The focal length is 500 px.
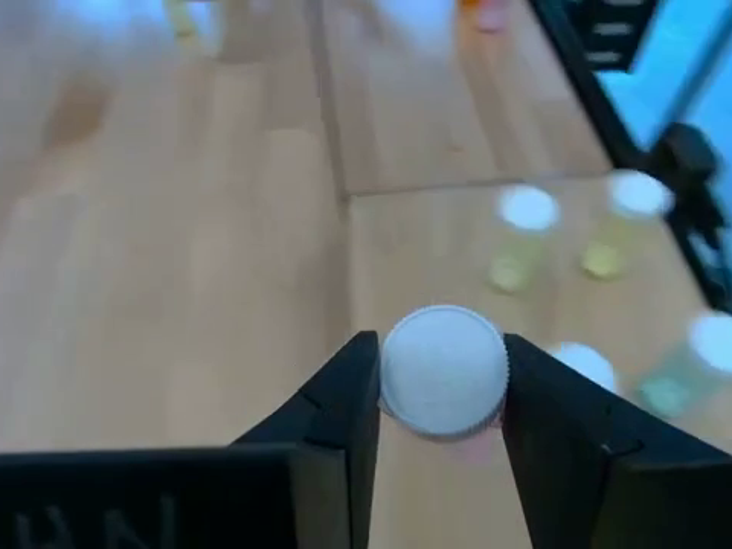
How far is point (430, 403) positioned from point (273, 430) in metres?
0.037

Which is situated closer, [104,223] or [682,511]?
[682,511]

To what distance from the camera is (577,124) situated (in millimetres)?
424

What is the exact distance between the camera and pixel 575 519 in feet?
0.233

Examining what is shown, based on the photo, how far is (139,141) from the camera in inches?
17.10

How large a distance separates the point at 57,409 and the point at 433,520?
231 mm

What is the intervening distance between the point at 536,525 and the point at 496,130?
386 mm

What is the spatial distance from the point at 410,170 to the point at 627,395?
0.237 metres

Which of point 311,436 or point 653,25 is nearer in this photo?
point 311,436

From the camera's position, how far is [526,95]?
0.450 metres

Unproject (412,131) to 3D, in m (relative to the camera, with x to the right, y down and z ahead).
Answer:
(0.041, -0.123, 0.426)

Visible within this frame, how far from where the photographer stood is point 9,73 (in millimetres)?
498

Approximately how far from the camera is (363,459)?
0.079 metres

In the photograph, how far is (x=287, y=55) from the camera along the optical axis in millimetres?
498

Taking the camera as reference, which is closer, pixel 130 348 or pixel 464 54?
pixel 130 348

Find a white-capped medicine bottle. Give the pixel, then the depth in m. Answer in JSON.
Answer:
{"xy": [443, 371], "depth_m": 0.095}

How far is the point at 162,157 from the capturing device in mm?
421

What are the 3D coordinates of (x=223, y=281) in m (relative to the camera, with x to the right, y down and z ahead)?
(-0.098, 0.005, 0.347)
